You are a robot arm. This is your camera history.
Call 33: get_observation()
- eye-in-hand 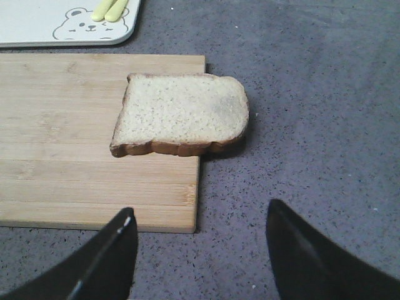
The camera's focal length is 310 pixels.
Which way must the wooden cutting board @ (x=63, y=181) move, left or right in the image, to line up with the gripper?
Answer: right
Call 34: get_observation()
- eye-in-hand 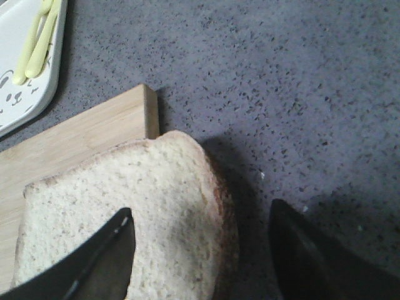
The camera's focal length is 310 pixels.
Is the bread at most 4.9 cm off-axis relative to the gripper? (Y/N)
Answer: Y
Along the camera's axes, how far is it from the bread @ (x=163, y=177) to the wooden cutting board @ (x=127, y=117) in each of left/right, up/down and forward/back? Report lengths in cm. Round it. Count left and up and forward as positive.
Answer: [3, 4, 6]
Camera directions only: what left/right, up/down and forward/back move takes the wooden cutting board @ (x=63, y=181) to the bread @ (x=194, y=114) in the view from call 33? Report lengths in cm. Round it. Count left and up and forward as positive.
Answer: [-12, 7, 3]
